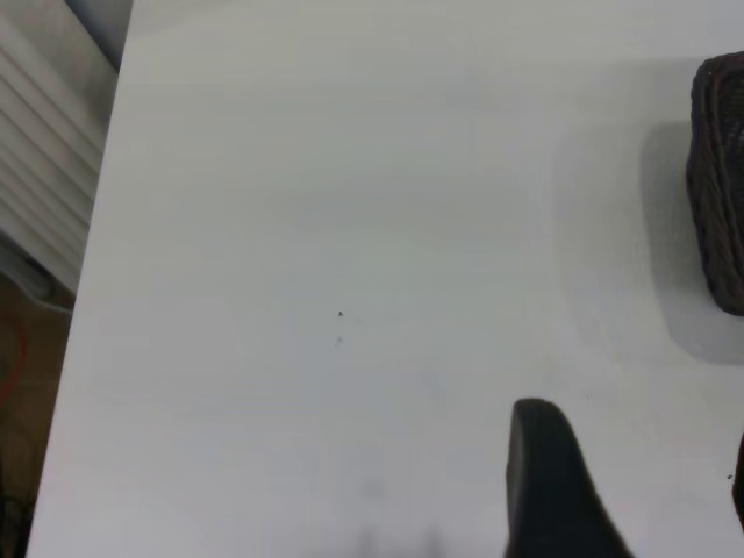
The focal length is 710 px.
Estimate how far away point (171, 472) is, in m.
0.518
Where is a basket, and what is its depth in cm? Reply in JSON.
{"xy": [721, 186], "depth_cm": 47.1}
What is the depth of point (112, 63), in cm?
83.0
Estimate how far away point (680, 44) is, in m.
0.612
